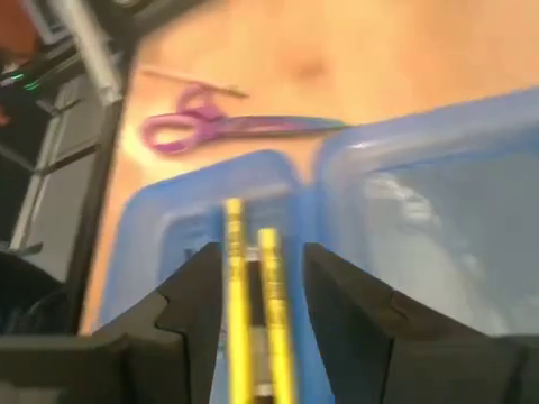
Q: How far does the yellow pencil at (272, 271) sit to either side of the jaws in centimeters? Leave out the unit. Positive means right.
A: +1.0
Q: how far is the scissors away from the gripper tips
In centimeters, please. Leave out the unit.
A: 23.6
Q: Would moving the gripper 19 centimeters in its pointing direction leave it still before the yellow pencil at (272, 271)?
A: Nope.
Q: up or down, tool frame, gripper line to the yellow pencil at (272, 271), how far
In centimeters, please. Leave out the unit. Count up as positive.
A: -5.6
